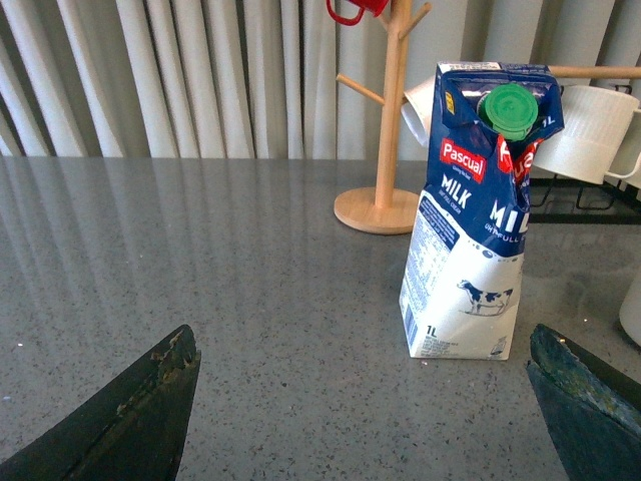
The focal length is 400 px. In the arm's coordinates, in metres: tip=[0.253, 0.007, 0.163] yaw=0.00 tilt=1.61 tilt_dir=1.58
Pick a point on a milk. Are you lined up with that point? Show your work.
Milk: pixel (476, 214)
Spot straight below the gripper: below the picture
Offset right in the picture ≈ 0.086 m
Offset up in the picture ≈ 0.142 m
Picture right, in the arm's axes = (cos(yaw), sin(yaw)) = (cos(0.00), sin(0.00)) = (1.000, 0.000)
Picture up, in the arm's axes = (-sin(yaw), cos(yaw)) = (0.000, 1.000)
Move = offset right * picture right + offset up * picture up = 0.086 * (1.000, 0.000) + 0.142 * (0.000, 1.000) = (0.086, 0.142) m
New position = tip + move = (0.253, 0.007) + (0.086, 0.142) = (0.339, 0.149) m
Length of the move = sqrt(0.086^2 + 0.142^2) = 0.166 m
Lined up (within 0.02 m)? 0.166 >= 0.02, so no
